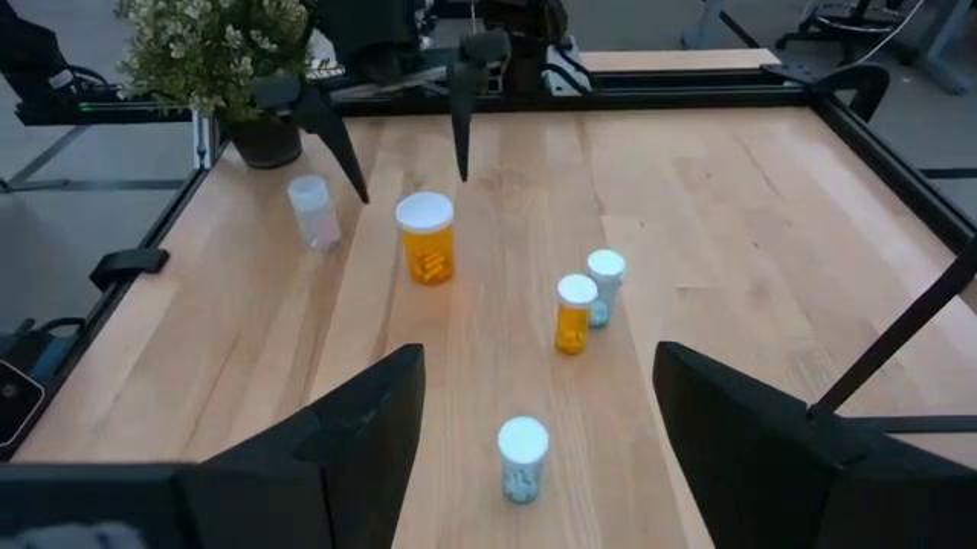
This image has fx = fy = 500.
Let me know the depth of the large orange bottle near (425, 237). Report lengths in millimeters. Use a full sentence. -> Along the camera's viewing axis, the large orange bottle near (425, 237) is 378 mm out.
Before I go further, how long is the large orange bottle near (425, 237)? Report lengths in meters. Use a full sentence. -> Judging from the image, the large orange bottle near (425, 237) is about 0.076 m long.
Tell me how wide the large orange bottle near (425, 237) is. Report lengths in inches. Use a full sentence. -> The width of the large orange bottle near (425, 237) is 1.6 in.
